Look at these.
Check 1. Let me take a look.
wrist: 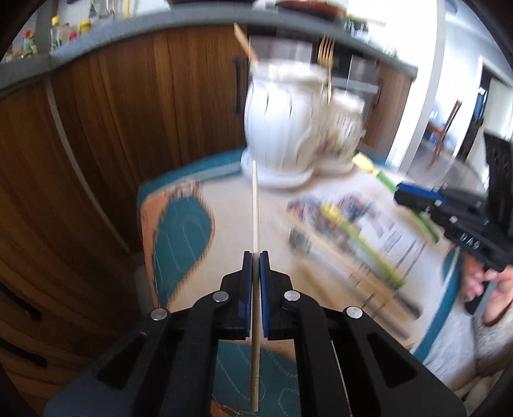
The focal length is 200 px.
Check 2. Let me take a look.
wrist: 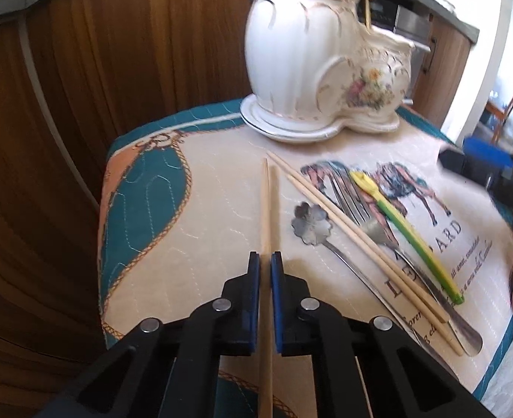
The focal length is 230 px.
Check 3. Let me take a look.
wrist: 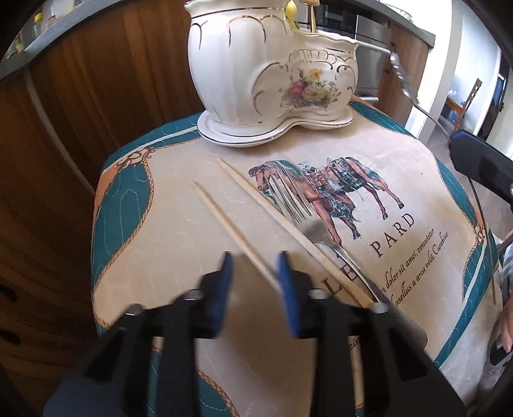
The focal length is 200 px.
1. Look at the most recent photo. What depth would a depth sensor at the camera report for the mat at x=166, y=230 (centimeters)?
14.3
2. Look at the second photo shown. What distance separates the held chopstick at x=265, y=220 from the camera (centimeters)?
15.2
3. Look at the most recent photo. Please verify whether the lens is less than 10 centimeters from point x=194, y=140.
No.
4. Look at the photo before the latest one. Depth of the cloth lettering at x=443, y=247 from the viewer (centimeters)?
14.0
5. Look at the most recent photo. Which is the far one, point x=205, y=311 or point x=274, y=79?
point x=274, y=79
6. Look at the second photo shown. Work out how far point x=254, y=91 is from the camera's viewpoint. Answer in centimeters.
18.6
